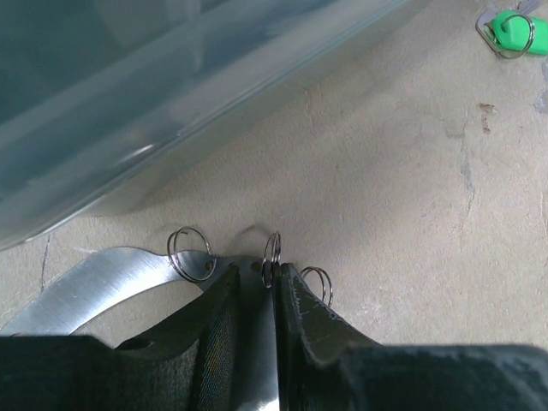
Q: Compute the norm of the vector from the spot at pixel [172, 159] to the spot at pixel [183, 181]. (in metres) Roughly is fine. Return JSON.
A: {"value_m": 0.01}
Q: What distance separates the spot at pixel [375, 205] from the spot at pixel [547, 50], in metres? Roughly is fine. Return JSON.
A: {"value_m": 0.15}
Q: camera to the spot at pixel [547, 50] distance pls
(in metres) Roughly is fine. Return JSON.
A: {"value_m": 0.21}
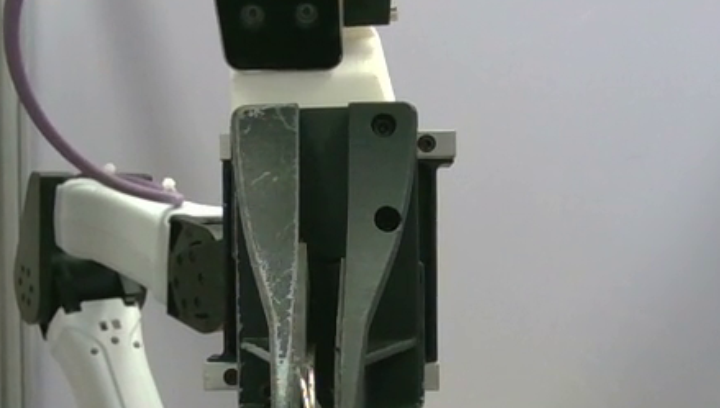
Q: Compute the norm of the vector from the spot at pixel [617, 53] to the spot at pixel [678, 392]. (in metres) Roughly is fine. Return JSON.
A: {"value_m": 0.36}
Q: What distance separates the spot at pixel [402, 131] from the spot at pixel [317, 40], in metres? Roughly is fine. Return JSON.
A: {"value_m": 0.05}
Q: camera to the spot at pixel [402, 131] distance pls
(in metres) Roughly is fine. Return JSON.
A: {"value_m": 0.22}
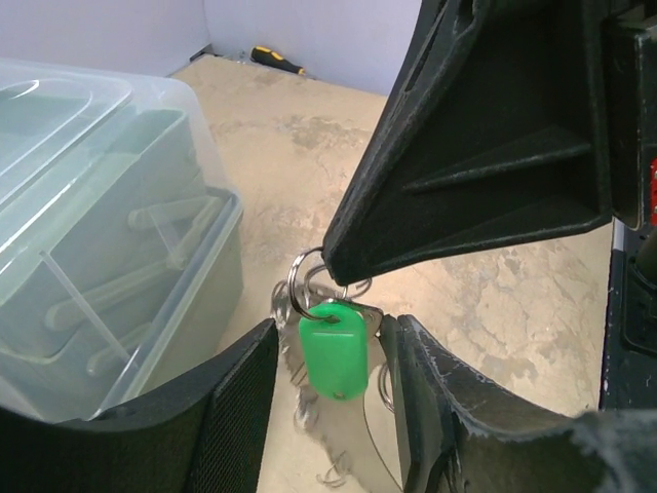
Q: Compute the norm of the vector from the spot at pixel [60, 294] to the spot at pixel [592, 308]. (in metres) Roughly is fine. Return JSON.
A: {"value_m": 0.43}
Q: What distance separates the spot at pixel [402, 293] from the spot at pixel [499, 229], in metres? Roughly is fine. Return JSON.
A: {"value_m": 0.31}
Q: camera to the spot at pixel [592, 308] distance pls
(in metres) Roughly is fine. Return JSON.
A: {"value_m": 0.41}
